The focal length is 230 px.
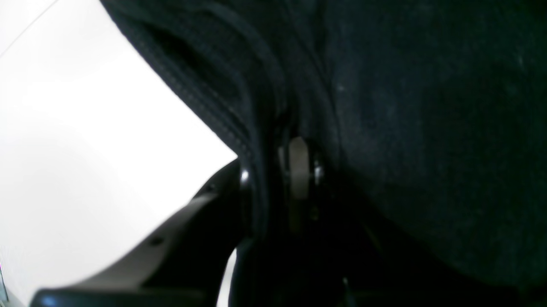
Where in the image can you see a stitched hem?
[222,110]

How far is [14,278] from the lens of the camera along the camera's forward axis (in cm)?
35.2
